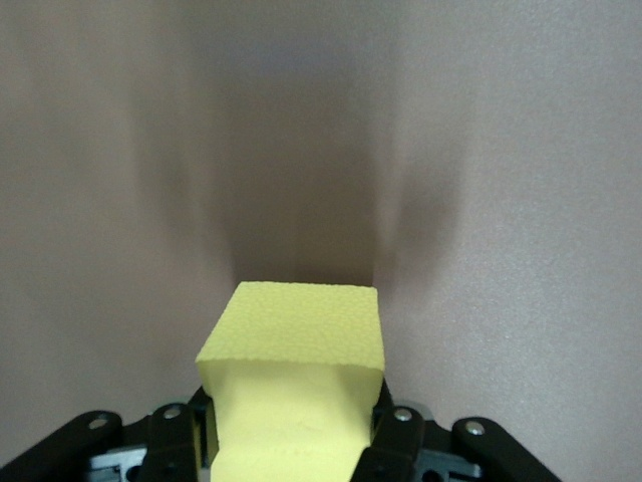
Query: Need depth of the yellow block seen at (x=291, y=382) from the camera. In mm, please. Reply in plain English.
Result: From the viewpoint of this photo, the yellow block seen at (x=291, y=382) is 119 mm away.
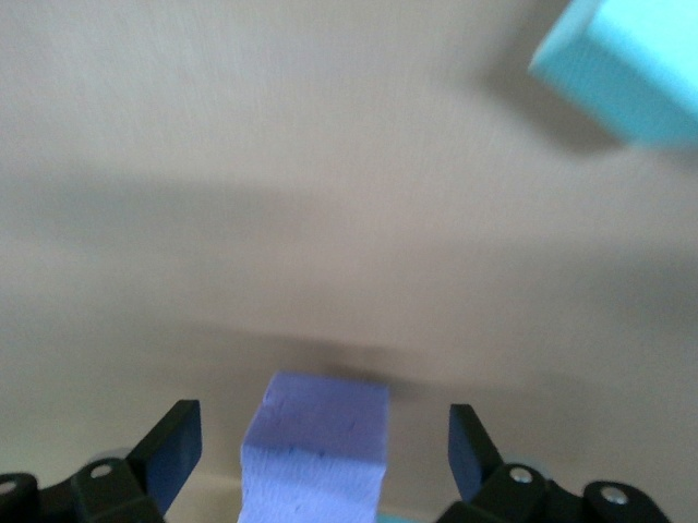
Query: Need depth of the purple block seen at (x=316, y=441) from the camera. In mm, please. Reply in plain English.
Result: From the viewpoint of this photo, the purple block seen at (x=316, y=441) is 165 mm away.
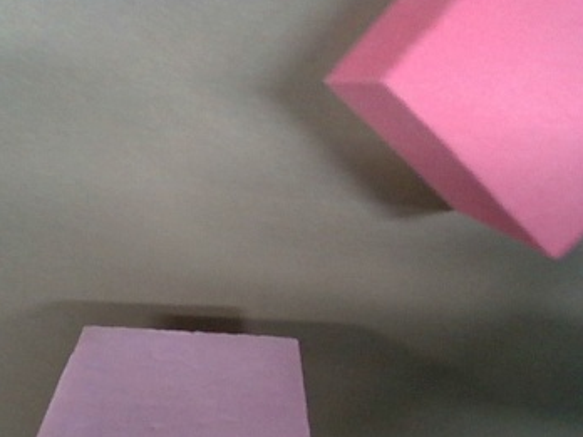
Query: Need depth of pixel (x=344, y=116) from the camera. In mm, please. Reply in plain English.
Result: From the viewpoint of this photo, pixel (x=344, y=116) is 202 mm away.
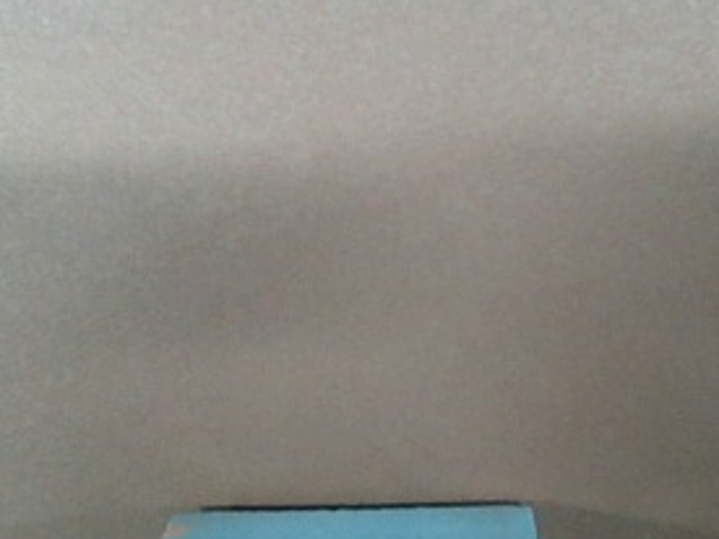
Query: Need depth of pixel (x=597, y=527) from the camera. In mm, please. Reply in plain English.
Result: From the viewpoint of this photo, pixel (x=597, y=527) is 173 mm away.
